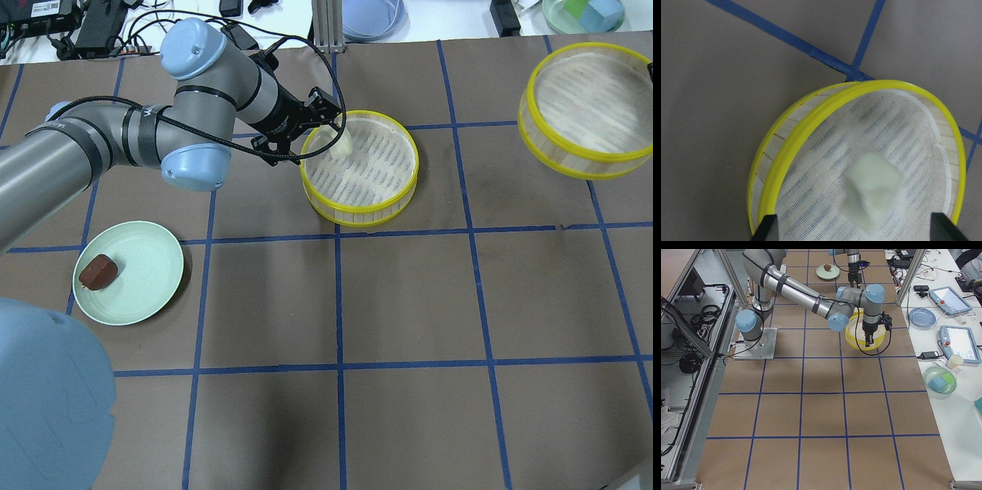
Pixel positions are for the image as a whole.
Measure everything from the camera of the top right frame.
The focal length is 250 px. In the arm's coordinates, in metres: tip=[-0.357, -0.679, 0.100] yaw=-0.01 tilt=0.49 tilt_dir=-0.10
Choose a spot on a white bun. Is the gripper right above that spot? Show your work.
White bun: pixel (871, 188)
Where the gripper would land: (810, 185)
Error right in the image ≈ 0.064 m
Error up in the image ≈ -0.013 m
Image right, in the arm's axes = (cos(yaw), sin(yaw)) = (cos(-0.01), sin(-0.01)) = (1.000, -0.010)
Image up, in the arm's axes = (-sin(yaw), cos(yaw)) = (0.010, 1.000)
Move = error right * image right + error up * image up = 0.064 * (1.000, -0.010) + (-0.013) * (0.010, 1.000) = (0.064, -0.014) m
Target = tip + move = (-0.357, -0.679) + (0.064, -0.014) = (-0.293, -0.693) m
Length of the move = sqrt(0.064^2 + (-0.014)^2) = 0.066 m
Lined up (within 0.02 m)? 0.066 >= 0.02, so no
